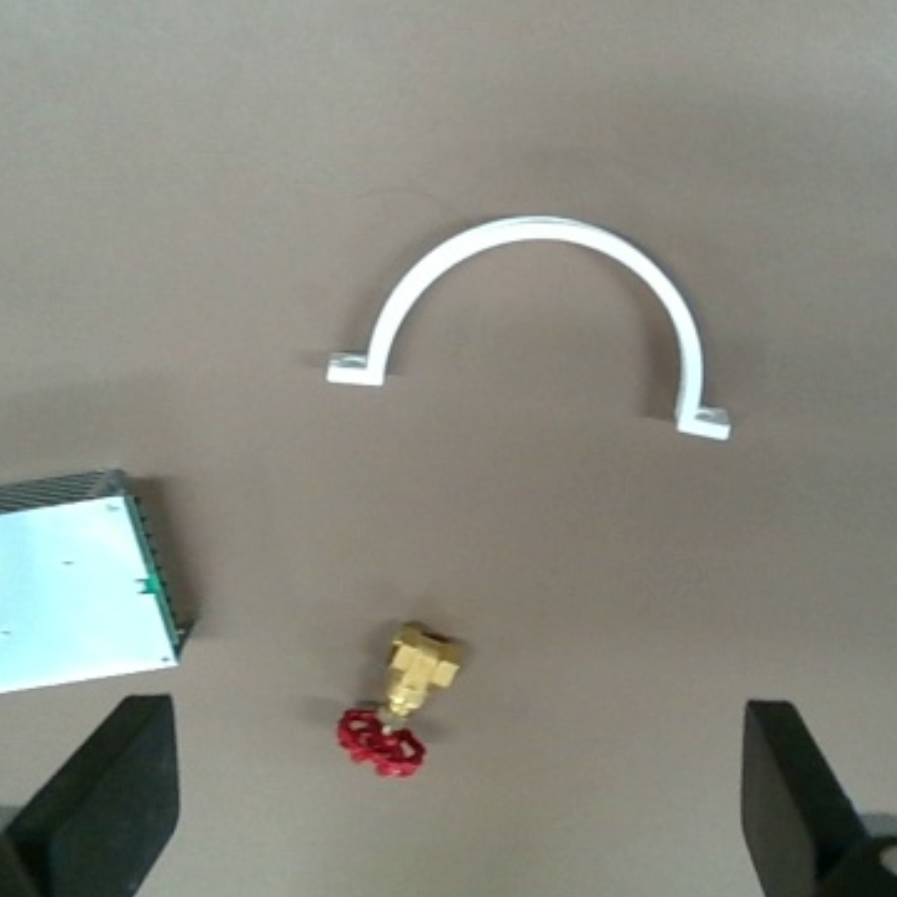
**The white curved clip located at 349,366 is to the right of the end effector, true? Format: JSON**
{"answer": false}

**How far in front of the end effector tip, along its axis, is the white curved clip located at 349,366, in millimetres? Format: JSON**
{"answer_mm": 299}

